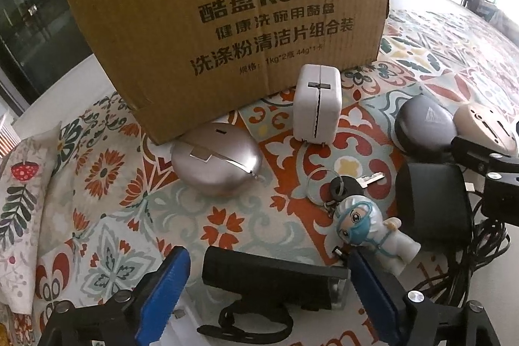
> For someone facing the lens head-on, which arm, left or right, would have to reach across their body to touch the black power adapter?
right
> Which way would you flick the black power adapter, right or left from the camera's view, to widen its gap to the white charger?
right
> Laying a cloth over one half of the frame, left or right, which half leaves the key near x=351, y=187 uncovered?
left
